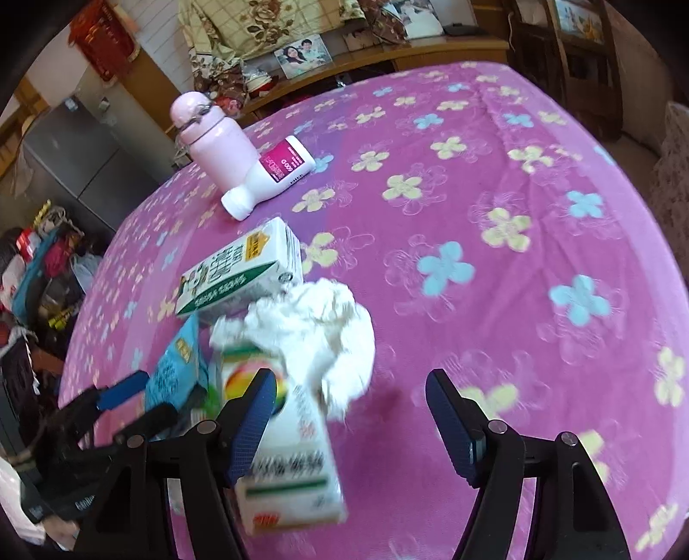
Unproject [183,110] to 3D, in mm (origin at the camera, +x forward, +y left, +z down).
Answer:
(187, 178, -212)

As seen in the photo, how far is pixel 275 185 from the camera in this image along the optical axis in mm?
260

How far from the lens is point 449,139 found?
0.222 meters

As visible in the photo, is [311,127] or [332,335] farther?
[311,127]

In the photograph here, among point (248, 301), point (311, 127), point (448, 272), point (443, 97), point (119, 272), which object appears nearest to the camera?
point (448, 272)

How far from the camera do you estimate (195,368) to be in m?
0.167

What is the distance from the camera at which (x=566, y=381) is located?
0.103 metres

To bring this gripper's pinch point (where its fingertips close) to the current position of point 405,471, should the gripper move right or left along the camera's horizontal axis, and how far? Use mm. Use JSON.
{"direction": "right", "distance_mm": 29}

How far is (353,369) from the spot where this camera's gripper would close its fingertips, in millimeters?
6

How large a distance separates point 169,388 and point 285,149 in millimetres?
252

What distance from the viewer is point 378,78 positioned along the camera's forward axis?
40.2 centimetres

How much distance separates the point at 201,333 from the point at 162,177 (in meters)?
2.364

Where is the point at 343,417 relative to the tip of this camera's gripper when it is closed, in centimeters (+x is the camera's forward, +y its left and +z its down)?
(1.5, 0.3, 2.8)

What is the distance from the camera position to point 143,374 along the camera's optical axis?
7.09 inches

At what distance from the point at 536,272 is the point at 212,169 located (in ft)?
1.091

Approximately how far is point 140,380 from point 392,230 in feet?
0.822

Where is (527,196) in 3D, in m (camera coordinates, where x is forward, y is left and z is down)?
(0.160, -0.141, -0.086)

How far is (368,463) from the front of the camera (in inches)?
5.01

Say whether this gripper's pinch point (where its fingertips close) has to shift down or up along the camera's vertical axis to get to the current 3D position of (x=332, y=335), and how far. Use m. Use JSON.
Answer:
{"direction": "up", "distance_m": 0.021}

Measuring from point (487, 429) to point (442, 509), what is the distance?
0.072m

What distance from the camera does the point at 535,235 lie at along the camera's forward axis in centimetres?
14.5

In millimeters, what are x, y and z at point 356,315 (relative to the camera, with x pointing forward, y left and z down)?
(147, -5, 5)

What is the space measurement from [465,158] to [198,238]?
0.346 metres

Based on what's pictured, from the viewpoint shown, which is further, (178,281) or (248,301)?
(178,281)

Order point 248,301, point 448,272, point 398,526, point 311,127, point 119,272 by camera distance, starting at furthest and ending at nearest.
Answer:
point 119,272, point 311,127, point 248,301, point 448,272, point 398,526

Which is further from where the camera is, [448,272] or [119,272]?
[119,272]

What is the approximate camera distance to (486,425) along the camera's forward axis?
72mm
